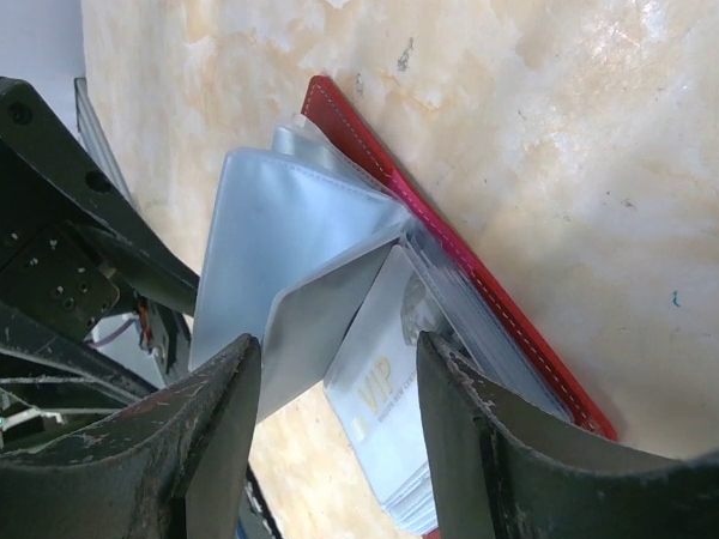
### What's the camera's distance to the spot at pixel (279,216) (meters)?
That's 0.161 m.

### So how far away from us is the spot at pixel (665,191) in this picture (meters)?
Depth: 0.106 m.

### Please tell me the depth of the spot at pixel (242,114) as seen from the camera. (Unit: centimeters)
Maybe 26.6 cm.

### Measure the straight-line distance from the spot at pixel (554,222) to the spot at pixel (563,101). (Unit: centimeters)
Around 2.9 cm.

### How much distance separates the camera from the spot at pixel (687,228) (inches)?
The spot at pixel (687,228) sits about 4.1 in away.

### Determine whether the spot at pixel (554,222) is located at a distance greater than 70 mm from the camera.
yes

